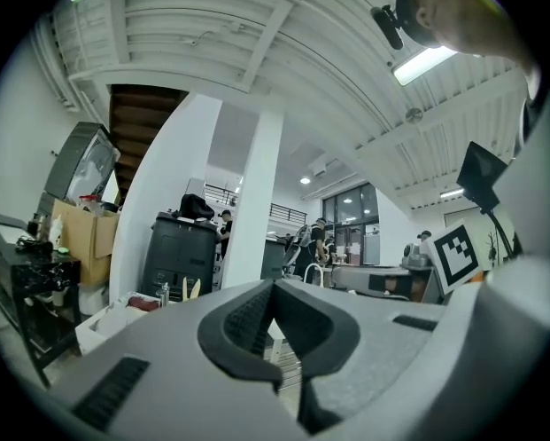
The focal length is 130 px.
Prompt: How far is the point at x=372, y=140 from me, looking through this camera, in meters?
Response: I'd estimate 1.55 m.

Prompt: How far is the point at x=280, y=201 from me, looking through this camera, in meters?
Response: I'd estimate 7.11 m.

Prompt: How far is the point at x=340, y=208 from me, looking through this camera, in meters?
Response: I'd estimate 6.43 m.

